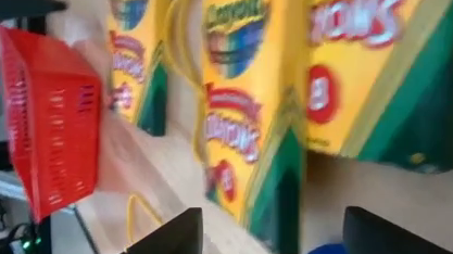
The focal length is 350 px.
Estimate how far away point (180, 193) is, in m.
0.227
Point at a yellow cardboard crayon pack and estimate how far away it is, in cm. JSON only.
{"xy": [254, 7], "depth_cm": 11.6}
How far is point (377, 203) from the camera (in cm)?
12.1
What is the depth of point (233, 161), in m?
0.143
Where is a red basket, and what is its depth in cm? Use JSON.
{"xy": [52, 84], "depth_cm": 26.4}
